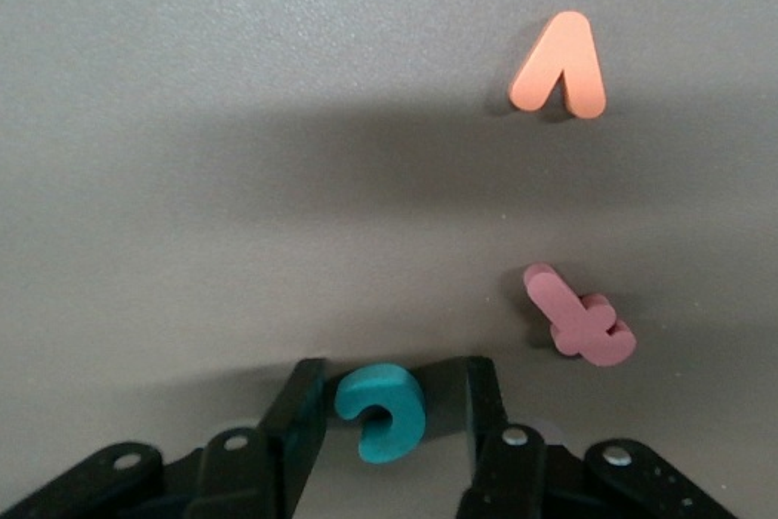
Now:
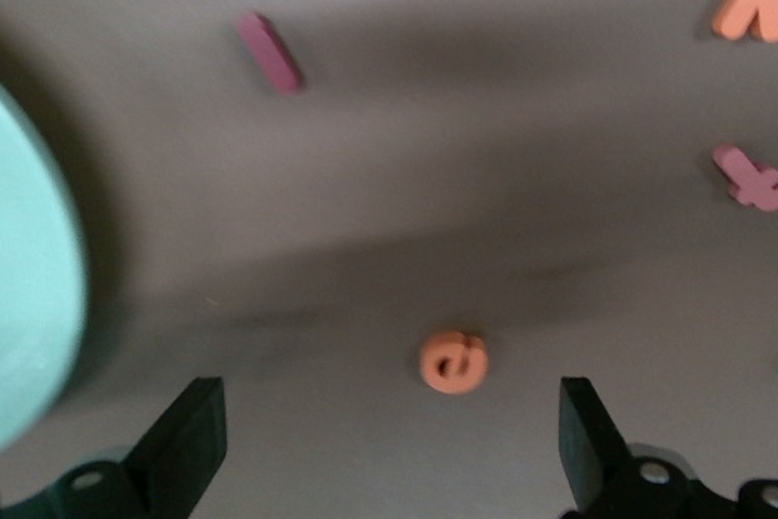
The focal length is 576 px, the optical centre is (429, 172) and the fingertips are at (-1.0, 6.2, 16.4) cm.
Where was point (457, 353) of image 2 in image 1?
out of view
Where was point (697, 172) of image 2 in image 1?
[500, 302]
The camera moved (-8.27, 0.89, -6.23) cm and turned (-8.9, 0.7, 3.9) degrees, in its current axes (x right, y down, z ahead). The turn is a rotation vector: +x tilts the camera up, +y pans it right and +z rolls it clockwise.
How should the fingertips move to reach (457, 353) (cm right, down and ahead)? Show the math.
Match in image 1: out of view, so can't triangulate
Depth ≈ 23.1 cm
Right of the camera = (x - centre x) * depth / focal length = (457 - 429) * 23.1 / 576 = 1.1 cm
Down from the camera = (y - centre y) * depth / focal length = (353 - 172) * 23.1 / 576 = 7.3 cm
Offset = (right, down, depth) - fingertips = (1.1, 7.3, 23.1) - (-1.0, 6.2, 16.4) = (2.1, 1.1, 6.7) cm
Is that point where the fingertips would close? no
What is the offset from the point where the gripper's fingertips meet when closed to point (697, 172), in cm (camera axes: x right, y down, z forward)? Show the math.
Match in image 1: (500, 302)
Lens distortion: small
Without the rotation = (500, 302) rotated by (8.9, -0.7, -3.9) degrees = (497, 206)
Parallax in x = 497 - 697 = -200 px
Pixels from centre = 497 - 429 = 68 px
Depth = (focal length * move right - pixels from centre * move ahead) / parallax = (576 * (-8.27) - 68 * (-6.23)) / (-200) = (-4763.52 - (-423.64)) / (-200) = -4339.88 / (-200) = 21.7 cm
Right of the camera = (x - centre x) * depth / focal length = (697 - 429) * 21.7 / 576 = 10.1 cm
Down from the camera = (y - centre y) * depth / focal length = (172 - 172) * 21.7 / 576 = 0.0 cm
Offset = (right, down, depth) - fingertips = (10.1, 0.0, 21.7) - (-1.0, 6.2, 16.4) = (11.1, -6.2, 5.3) cm
Is that point where the fingertips would close? no
